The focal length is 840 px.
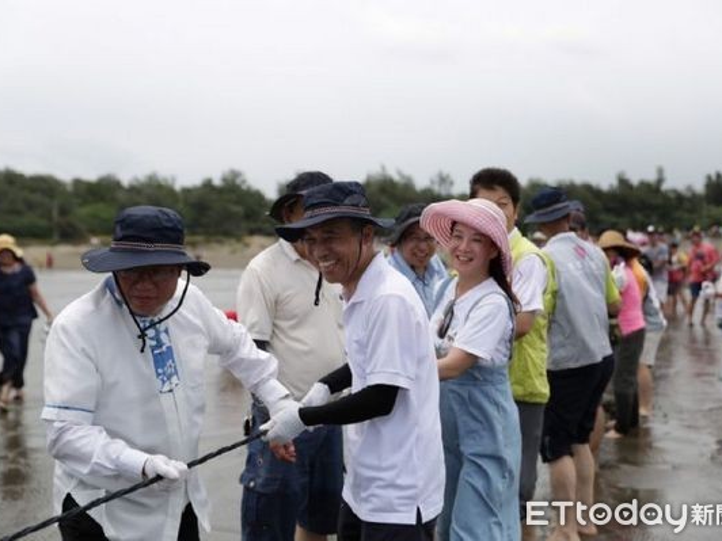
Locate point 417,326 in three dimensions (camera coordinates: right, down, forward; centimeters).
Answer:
(17, 17, 256)

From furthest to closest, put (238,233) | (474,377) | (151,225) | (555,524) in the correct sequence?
(238,233) > (555,524) > (474,377) > (151,225)

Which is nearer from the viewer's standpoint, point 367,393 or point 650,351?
point 367,393

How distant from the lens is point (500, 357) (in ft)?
10.7

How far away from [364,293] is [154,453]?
0.80m

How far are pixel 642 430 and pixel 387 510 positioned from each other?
4900 mm

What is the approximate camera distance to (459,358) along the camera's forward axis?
3.17 metres

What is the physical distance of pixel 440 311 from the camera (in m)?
3.60

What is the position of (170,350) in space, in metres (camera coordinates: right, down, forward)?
(-0.59, 0.25, 2.61)

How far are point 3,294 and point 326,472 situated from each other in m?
5.91

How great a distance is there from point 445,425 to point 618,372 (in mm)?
3456

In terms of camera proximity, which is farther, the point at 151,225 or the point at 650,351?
the point at 650,351

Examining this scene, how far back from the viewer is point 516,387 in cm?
399

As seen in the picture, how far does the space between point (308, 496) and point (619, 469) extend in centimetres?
301

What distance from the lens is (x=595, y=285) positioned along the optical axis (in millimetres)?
4640

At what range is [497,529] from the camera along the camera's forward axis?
10.6 feet

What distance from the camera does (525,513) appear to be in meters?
4.60

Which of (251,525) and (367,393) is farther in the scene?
(251,525)

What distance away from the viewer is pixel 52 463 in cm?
604

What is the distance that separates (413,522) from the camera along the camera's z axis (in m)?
2.57

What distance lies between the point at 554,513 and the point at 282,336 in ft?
7.07

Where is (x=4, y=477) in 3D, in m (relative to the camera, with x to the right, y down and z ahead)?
(-2.41, 1.40, 5.71)

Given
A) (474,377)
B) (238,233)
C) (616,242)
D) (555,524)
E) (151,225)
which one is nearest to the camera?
(151,225)
